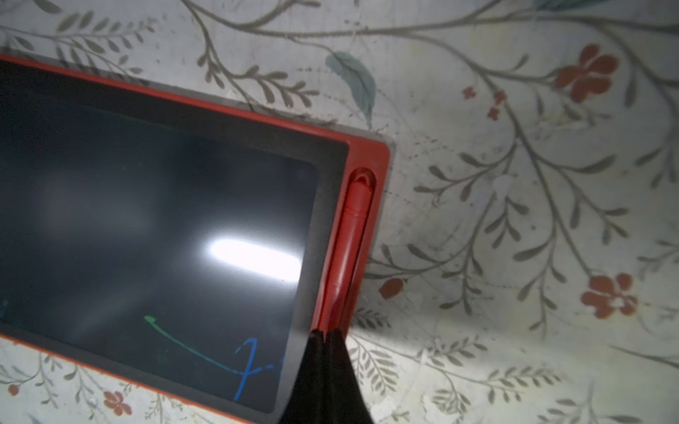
Q1. distance from camera to the spot at pixel (589, 118)? (Unit: centimeters) Roughly is fine. Tell me briefly.
A1. 8 cm, roughly.

Q2. What's the distance to the spot at pixel (170, 98) from the camera position? (Unit: centimeters) Roughly is fine. Tell me briefly.
A2. The depth is 9 cm.

Q3. At what distance from the camera does the spot at pixel (505, 153) appear? (Unit: centimeters) Roughly is fine. Tell me briefly.
A3. That's 8 cm.

Q4. What's the distance to the spot at pixel (223, 149) from the camera position? (Unit: centimeters) Roughly is fine. Tell me briefly.
A4. About 9 cm.

Q5. Find the distance between the spot at pixel (545, 400) and the camera. (Unit: centimeters) Roughly is fine. Tell me briefly.
A5. I'd estimate 10 cm.

Q6. How far off is the spot at pixel (219, 260) from whoever took this picture? (Unit: centimeters) Roughly is fine. Tell me briefly.
A6. It's roughly 10 cm from the lens.

